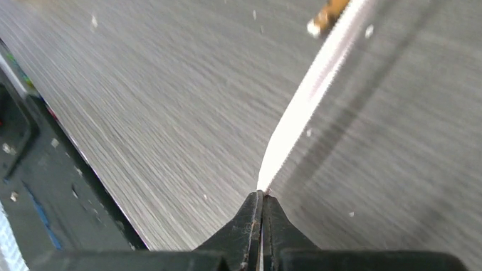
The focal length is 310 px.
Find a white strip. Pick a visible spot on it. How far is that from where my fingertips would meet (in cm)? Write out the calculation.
Where the fingertips would meet: at (261, 202), depth ≈ 14.9 cm
White strip: at (329, 59), depth ≈ 17.1 cm
Ahead = object depth − fingertip depth = 17.1 − 14.9 = 2.2 cm
Right of the fingertips ≈ 3.8 cm
Down from the fingertips ≈ -7.7 cm
Distance = √(ahead² + right² + down²) = √(2.2² + 3.8² + (-7.7)²) = 8.9 cm
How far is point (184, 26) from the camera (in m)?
0.238
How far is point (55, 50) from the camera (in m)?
0.337
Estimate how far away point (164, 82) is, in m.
0.238
